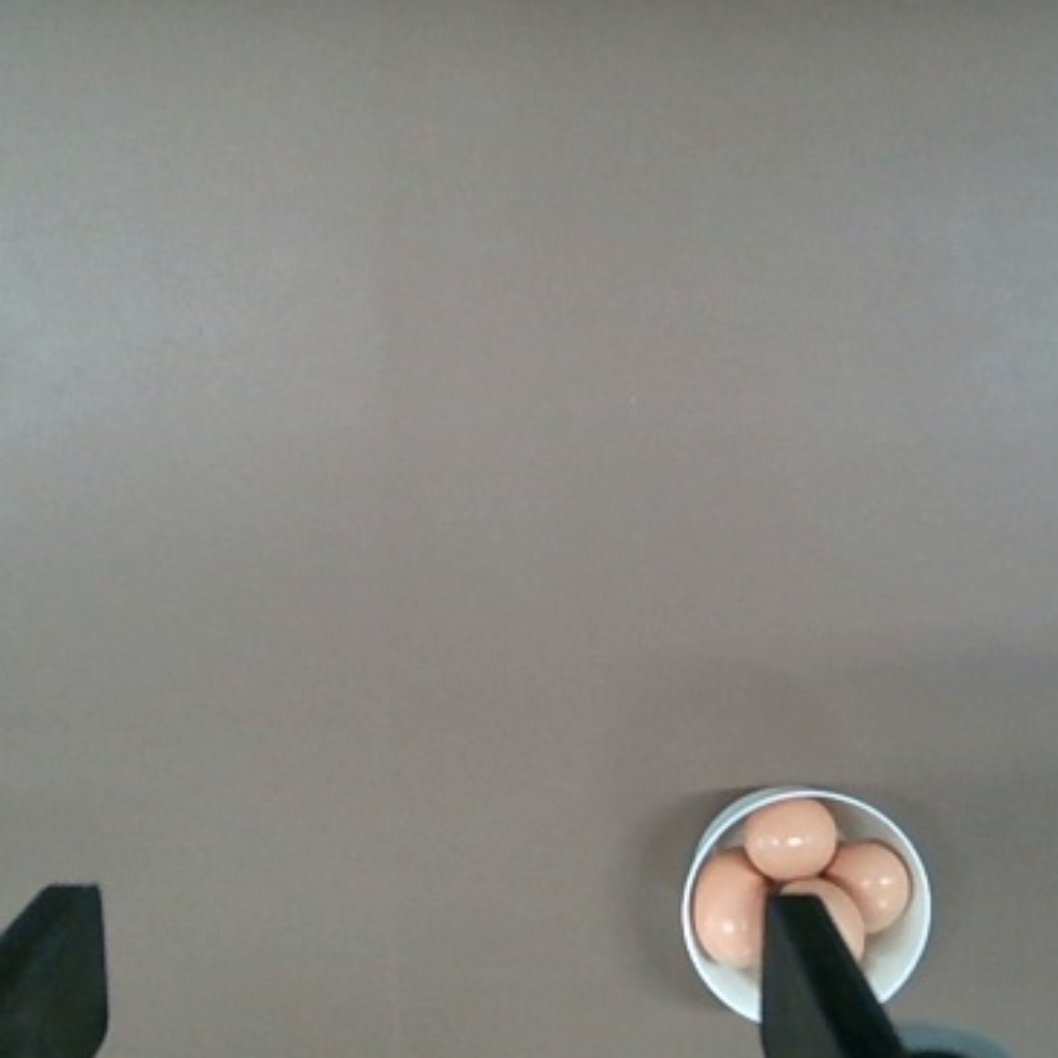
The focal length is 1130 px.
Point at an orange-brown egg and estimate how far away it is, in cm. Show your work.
Pixel: (731, 894)
Endpoints: (722, 963), (736, 851)
Size in pixels = sqrt((736 - 722)^2 + (963 - 851)^2) = 113 px
Real size: about 5.2 cm
Depth = focal length * real size / size in pixels = 1130 * 5.2 / 113 = 52.0 cm
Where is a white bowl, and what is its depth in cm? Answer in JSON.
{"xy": [894, 952], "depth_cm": 52.8}
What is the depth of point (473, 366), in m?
0.553
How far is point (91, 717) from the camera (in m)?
0.568
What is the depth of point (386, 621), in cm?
56.3
